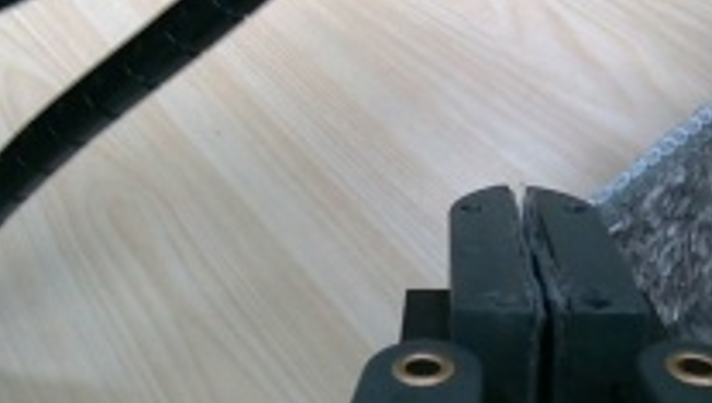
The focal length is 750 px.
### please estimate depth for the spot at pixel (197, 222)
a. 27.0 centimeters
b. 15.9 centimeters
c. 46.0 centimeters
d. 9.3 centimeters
a

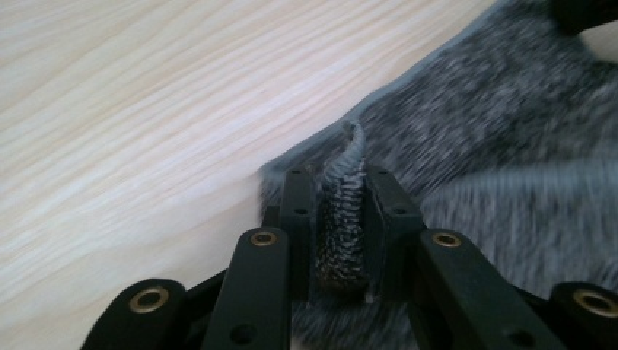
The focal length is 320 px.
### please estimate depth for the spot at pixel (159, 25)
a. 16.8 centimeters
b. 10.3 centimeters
a

